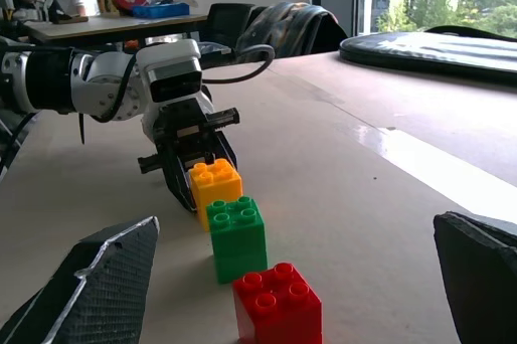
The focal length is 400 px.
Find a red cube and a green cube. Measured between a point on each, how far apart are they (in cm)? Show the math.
Red cube: pixel (277, 304), depth: about 16.7 cm
Green cube: pixel (236, 227), depth: about 22.7 cm
Difference across the image: about 3.3 cm
Depth difference = 22.7 - 16.7 = 6.0 cm
Distance = sqrt(difference across the image^2 + depth difference^2) = sqrt(3.3^2 + 6.0^2) = 6.8 cm
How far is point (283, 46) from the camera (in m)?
1.098
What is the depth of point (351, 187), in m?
0.325
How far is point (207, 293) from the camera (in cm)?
23.3
